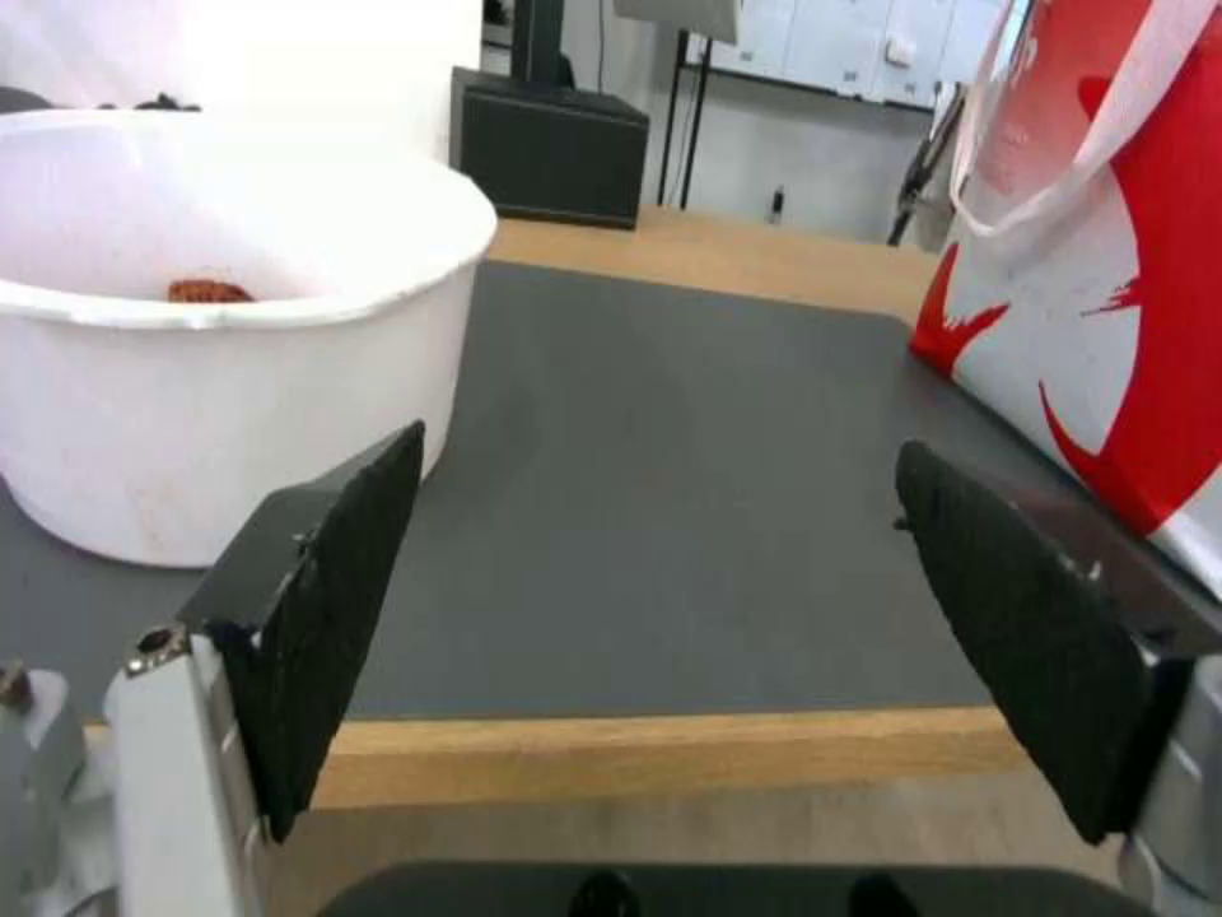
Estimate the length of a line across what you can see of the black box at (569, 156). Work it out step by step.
True size: about 20.8 cm
Edge pixels: (450, 137), (642, 169)
Size in the image = sqrt((642 - 450)^2 + (169 - 137)^2) = 195 px
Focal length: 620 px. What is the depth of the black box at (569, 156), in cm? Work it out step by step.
Distance from the camera = focal length * true size / size in the image = 620 * 20.8 / 195 = 66.1 cm
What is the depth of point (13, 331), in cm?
18.8
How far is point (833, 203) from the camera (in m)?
3.30
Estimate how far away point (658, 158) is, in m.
2.97
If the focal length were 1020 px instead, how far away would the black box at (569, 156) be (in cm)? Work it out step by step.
Distance from the camera = focal length * true size / size in the image = 1020 * 20.8 / 195 = 108.8 cm
